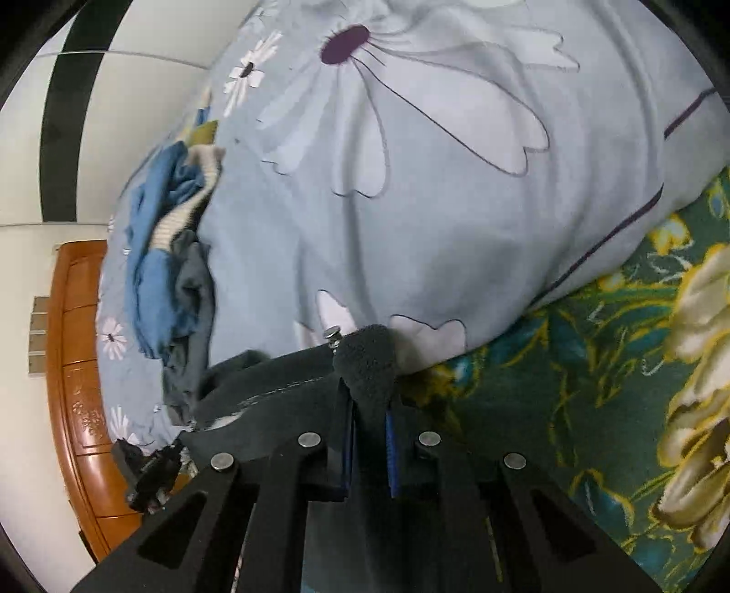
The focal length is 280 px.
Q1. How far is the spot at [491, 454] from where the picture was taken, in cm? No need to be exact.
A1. Approximately 13 cm.

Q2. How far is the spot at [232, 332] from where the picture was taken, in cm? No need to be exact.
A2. Approximately 23 cm.

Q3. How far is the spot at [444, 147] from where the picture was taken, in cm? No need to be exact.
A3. Approximately 9 cm.

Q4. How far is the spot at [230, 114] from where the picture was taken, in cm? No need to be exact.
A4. Approximately 32 cm.

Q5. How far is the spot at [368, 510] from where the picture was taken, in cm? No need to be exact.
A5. Approximately 8 cm.

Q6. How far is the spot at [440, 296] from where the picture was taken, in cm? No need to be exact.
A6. Approximately 11 cm.

